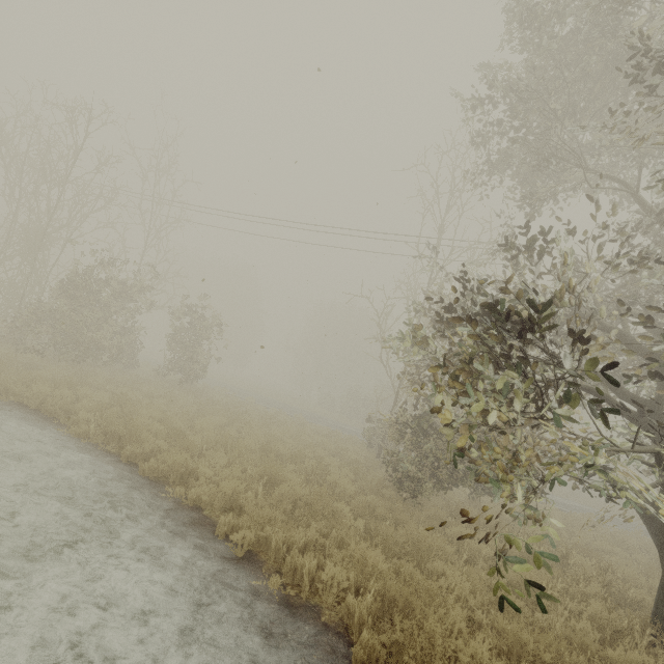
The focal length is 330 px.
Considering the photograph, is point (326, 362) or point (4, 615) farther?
point (326, 362)

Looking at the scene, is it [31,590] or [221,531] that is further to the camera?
[221,531]

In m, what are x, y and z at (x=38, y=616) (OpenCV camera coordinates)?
(-3.01, 2.92, 3.40)

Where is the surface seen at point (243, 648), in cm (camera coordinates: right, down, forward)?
(-97, 346, 363)

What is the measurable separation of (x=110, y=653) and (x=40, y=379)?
9126mm

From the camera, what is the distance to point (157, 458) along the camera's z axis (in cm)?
778

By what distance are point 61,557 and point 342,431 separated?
64.0ft

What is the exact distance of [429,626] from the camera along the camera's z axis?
3.69 meters

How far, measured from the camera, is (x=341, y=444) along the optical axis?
15969mm

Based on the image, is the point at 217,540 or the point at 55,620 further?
the point at 217,540

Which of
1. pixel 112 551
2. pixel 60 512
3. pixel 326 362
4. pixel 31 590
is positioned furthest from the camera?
pixel 326 362

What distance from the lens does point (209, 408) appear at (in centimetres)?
1461

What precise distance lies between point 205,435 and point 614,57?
49.9 feet

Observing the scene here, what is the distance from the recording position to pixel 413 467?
30.9 ft

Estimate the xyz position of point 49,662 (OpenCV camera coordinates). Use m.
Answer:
(-2.56, 3.00, 3.01)

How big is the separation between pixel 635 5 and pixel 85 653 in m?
13.5

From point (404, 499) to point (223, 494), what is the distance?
5411 millimetres

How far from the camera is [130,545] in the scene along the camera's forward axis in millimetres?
4766

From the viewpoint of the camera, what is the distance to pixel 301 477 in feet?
27.7

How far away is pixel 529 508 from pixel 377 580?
2.61 m

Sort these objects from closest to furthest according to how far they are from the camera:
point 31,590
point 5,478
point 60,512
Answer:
point 31,590 → point 60,512 → point 5,478

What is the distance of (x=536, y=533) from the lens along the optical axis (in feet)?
31.8

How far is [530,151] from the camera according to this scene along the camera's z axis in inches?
344
